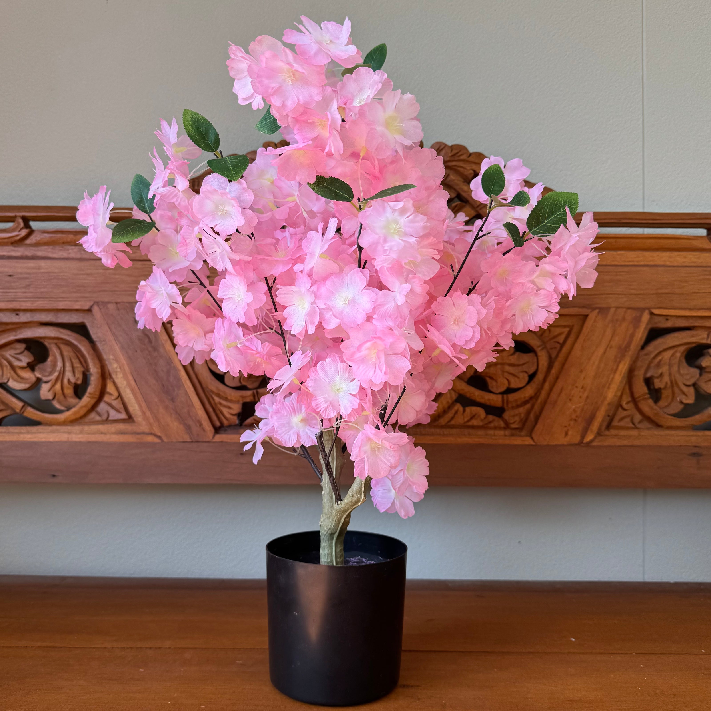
the depth at the pot rim?
Options: 62.4 cm | 87.6 cm
87.6 cm
Does the camera see the potted plant at a greater distance than the tree trunk?
Options: No | Yes
No
Camera-to-black plastic pot range?
Options: 40.6 cm | 87.4 cm
87.4 cm
Is the spot at x=28, y=38 at less than 70 cm from the camera?
Options: Yes | No
No
Depth reading at the spot at x=115, y=512?
Options: 207.2 cm | 343.5 cm | 125.0 cm
125.0 cm
At what distance from the camera does the spot at x=681, y=220 appear?
Options: 117.3 cm | 28.0 cm | 13.7 cm | 57.3 cm
117.3 cm
Please give distance of the black plastic pot seen at x=335, y=618 from the tree trunk seen at x=333, y=505.
Options: 4.9 cm | 9.9 cm | 2.4 cm
9.9 cm
At what distance from the camera does the spot at x=494, y=4 appear?
Options: 124.2 cm | 174.4 cm | 244.9 cm
124.2 cm
